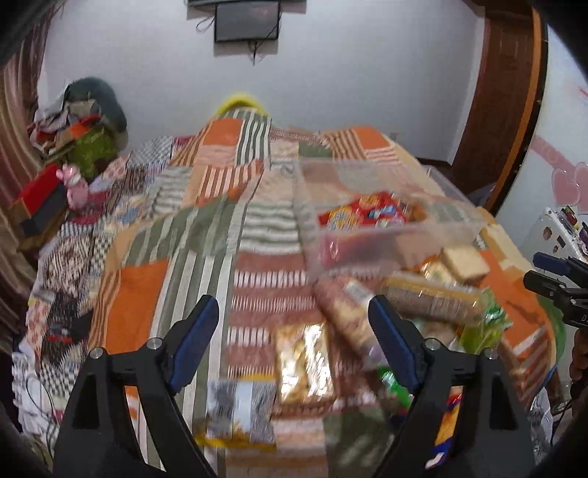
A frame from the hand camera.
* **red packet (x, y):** (363, 213)
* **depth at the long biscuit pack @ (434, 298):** 18.1 cm
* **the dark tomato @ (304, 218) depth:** no dark tomato in this image
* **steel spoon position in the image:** can't see any steel spoon
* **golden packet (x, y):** (304, 363)
